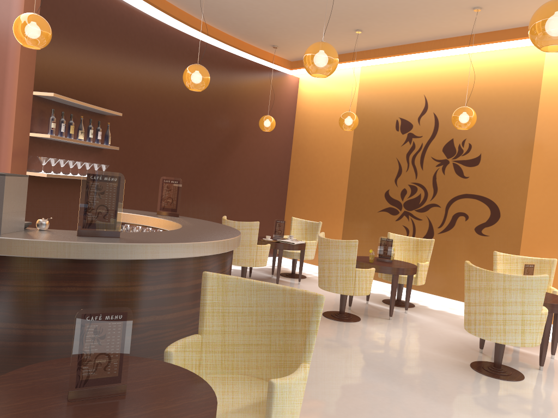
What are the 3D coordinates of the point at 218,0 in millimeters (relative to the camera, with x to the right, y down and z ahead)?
(-838, -2874, 6663)

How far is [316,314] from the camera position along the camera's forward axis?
7.88ft

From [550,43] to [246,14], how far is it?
16.9ft

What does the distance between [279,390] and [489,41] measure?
20.7 feet

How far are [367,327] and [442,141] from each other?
138 inches

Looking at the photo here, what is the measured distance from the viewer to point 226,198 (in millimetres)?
8806

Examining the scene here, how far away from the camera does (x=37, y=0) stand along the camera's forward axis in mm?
5164

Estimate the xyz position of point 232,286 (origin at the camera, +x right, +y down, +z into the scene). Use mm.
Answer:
(-264, 437, 2738)

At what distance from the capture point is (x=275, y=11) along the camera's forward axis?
22.4 ft

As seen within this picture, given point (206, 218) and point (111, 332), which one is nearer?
point (111, 332)

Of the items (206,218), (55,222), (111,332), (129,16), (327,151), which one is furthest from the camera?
(327,151)

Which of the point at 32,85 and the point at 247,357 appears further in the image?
the point at 32,85

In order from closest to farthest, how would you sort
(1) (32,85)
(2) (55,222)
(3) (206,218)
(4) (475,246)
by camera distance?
1. (1) (32,85)
2. (2) (55,222)
3. (4) (475,246)
4. (3) (206,218)

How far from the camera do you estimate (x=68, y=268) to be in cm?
278

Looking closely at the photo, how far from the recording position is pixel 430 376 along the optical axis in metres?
4.29

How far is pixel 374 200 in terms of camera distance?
27.8ft

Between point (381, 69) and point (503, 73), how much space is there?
84.0 inches

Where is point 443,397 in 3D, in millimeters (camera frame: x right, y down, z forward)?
(1318, 1506, 3865)

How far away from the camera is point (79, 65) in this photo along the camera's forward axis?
587cm

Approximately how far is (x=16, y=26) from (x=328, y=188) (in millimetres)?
6175

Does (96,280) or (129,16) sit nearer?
(96,280)

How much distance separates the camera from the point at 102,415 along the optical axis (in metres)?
1.67

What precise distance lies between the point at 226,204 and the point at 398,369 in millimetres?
5123
